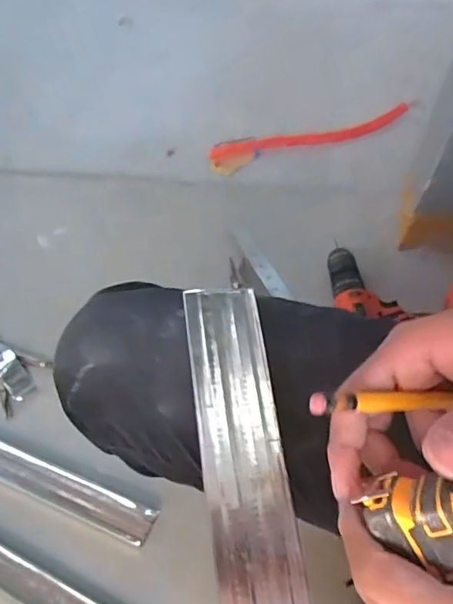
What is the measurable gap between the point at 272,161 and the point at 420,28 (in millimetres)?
690

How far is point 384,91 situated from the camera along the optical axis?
4.818ft

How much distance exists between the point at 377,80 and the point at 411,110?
410mm

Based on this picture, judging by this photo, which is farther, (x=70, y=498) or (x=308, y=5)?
(x=308, y=5)

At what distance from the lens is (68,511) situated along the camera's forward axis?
0.63 metres

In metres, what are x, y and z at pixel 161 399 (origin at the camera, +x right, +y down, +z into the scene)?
(-0.045, 0.067, 0.357)

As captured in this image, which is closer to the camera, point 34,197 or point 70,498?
point 70,498

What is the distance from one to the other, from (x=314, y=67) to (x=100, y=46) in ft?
1.81

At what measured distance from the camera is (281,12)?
1380 millimetres

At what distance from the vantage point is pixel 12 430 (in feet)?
2.27

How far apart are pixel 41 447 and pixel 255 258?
0.43 meters

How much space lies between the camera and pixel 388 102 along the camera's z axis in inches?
58.67

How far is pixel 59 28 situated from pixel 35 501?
118.9cm

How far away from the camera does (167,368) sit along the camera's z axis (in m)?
0.36

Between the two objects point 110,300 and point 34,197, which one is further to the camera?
point 34,197

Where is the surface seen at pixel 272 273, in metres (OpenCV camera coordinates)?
(0.070, -0.043, 0.840)

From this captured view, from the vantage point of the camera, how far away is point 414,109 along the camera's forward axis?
108.8 cm

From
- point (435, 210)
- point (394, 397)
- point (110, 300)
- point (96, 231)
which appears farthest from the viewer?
point (96, 231)

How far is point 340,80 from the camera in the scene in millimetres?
1457

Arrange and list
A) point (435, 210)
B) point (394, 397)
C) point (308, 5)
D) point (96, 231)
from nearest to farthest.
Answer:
point (394, 397) < point (435, 210) < point (96, 231) < point (308, 5)

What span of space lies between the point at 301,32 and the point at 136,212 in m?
0.80

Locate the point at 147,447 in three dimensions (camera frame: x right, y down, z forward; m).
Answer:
(-0.056, 0.102, 0.363)

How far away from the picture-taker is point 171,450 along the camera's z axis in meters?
0.36
